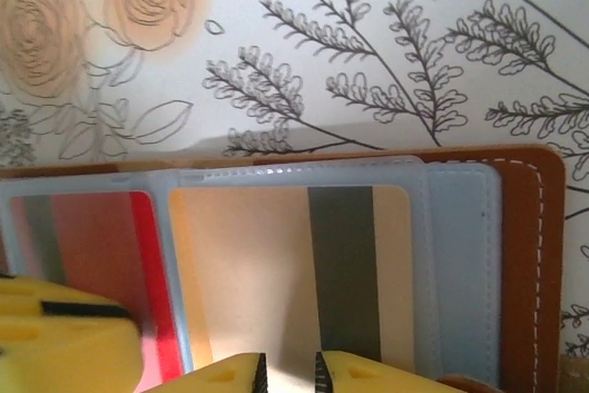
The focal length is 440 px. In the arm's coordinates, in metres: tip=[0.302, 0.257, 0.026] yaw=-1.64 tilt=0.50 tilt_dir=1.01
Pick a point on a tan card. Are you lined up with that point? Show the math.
Tan card: at (286, 362)
Where the gripper would land: (299, 363)
Offset right in the picture ≈ -0.003 m
Offset up in the picture ≈ -0.001 m
Picture right, in the arm's axes = (cos(yaw), sin(yaw)) = (cos(-1.64), sin(-1.64)) = (-0.069, -0.998)
Picture up, in the arm's axes = (-sin(yaw), cos(yaw)) = (0.998, -0.069)
Move = offset right × picture right + offset up × picture up = -0.003 × (-0.069, -0.998) + (-0.001) × (0.998, -0.069) = (-0.001, 0.003) m
Goal = tip + move = (0.302, 0.257) + (-0.001, 0.003) = (0.301, 0.260) m
Length of the move = √((-0.001)² + 0.003²) = 0.003 m
Lined up (within 0.02 m)? 0.003 < 0.02, so yes
